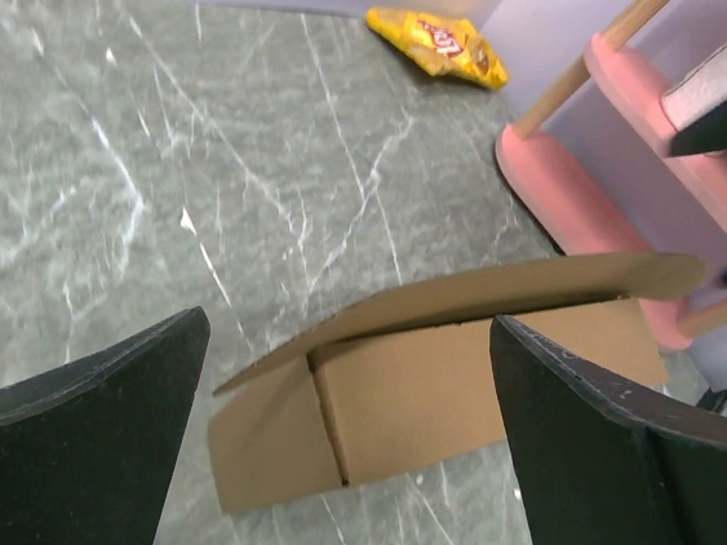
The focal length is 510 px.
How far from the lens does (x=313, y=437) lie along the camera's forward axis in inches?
8.75

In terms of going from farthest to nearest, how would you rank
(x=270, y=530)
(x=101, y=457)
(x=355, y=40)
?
(x=355, y=40), (x=270, y=530), (x=101, y=457)

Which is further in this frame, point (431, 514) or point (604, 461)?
point (431, 514)

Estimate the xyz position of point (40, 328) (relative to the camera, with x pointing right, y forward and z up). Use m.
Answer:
(-0.220, 0.343, -0.038)

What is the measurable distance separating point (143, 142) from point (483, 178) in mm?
432

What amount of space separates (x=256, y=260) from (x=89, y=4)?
323 millimetres

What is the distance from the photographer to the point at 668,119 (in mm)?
586

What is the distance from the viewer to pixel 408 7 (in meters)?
0.785

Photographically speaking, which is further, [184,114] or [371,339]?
[184,114]

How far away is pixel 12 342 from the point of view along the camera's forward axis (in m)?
0.331

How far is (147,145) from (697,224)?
0.721 meters

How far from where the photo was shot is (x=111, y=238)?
0.398 meters

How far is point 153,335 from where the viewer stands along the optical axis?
0.393ft

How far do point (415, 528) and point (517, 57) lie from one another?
757mm

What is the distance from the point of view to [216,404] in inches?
14.71

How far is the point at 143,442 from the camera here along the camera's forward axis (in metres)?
0.110

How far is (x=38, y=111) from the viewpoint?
41.9 centimetres

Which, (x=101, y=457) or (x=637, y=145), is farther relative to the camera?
(x=637, y=145)

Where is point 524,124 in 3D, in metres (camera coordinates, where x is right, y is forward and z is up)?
(0.232, 0.720, 0.213)

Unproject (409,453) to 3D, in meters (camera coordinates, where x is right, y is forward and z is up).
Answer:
(0.020, 0.220, -0.079)

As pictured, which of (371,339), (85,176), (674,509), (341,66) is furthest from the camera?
(341,66)

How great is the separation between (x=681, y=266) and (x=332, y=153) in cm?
36.9

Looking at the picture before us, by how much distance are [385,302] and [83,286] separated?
276mm
